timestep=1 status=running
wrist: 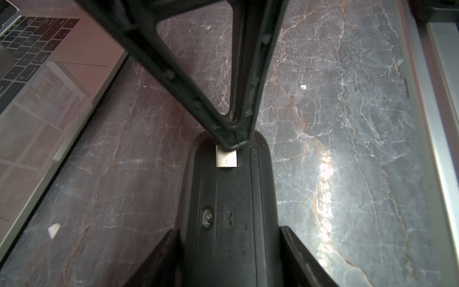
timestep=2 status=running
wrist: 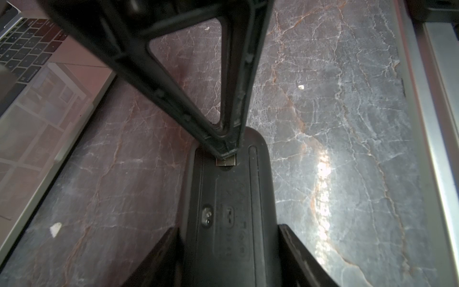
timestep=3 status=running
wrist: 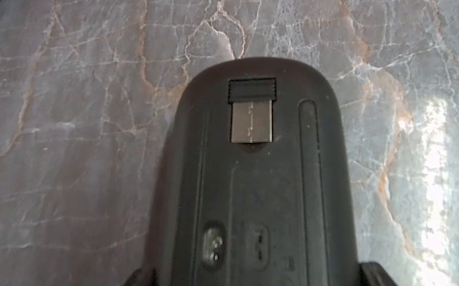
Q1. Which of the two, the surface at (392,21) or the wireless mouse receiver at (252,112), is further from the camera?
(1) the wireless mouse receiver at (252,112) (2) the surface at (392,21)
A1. (2) the surface at (392,21)

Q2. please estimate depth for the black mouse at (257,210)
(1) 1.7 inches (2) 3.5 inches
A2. (2) 3.5 inches

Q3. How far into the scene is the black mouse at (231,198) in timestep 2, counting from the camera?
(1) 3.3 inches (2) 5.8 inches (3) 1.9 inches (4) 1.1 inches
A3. (1) 3.3 inches

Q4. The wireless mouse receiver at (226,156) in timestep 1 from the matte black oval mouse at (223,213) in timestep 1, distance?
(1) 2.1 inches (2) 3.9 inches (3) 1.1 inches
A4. (3) 1.1 inches

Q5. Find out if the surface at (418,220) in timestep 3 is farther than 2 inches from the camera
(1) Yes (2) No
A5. (1) Yes

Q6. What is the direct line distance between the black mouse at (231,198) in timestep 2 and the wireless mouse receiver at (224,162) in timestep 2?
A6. 0.8 inches

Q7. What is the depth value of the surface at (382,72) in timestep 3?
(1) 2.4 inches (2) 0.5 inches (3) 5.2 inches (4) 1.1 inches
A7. (3) 5.2 inches

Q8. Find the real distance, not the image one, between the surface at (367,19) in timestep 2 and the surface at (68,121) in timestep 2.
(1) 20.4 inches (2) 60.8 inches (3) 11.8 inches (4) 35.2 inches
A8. (3) 11.8 inches

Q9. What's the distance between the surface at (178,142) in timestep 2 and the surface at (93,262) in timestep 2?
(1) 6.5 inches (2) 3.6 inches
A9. (2) 3.6 inches

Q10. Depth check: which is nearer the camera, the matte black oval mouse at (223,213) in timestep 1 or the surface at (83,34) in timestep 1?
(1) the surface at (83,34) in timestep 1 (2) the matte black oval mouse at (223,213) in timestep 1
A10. (2) the matte black oval mouse at (223,213) in timestep 1

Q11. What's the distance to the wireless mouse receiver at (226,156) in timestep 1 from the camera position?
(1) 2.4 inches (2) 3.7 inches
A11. (2) 3.7 inches

